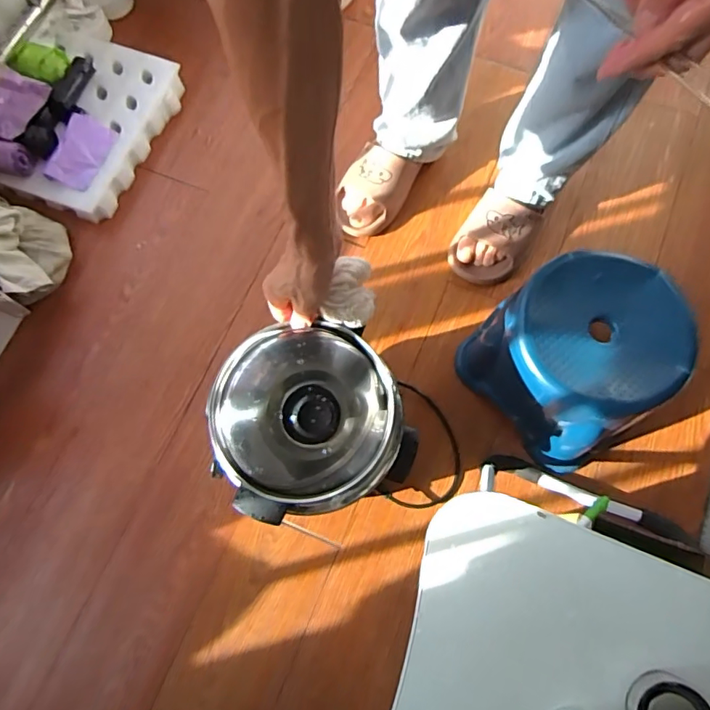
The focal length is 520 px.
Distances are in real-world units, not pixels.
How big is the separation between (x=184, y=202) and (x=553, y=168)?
2.018 ft

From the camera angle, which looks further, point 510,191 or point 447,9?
point 510,191

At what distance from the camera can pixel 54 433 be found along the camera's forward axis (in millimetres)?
795

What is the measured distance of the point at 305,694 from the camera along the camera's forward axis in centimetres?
66.4

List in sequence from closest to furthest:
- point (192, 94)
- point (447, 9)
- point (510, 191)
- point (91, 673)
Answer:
point (447, 9)
point (91, 673)
point (510, 191)
point (192, 94)

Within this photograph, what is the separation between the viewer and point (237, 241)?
0.89 m

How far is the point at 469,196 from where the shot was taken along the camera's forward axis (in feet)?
2.92

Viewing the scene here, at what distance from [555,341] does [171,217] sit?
673 millimetres

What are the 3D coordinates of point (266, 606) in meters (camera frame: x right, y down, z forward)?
(-0.120, 0.344, 0.707)

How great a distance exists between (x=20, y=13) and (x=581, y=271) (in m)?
1.02

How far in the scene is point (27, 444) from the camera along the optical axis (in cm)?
78.9

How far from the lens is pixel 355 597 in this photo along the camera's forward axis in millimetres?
709

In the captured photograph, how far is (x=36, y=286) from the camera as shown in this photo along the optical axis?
2.668 feet

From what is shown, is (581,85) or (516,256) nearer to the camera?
(581,85)

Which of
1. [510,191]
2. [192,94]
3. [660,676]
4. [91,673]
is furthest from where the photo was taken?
[192,94]

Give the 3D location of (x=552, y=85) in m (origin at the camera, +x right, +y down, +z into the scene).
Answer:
(0.258, -0.352, 0.677)

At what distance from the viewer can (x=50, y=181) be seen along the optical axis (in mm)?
891

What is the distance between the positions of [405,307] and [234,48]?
0.54 metres

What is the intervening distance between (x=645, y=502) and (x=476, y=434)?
0.821 ft

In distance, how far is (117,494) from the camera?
0.77m

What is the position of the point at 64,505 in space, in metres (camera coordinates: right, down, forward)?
(-0.428, 0.222, 0.763)

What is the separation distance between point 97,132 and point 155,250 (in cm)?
22.9
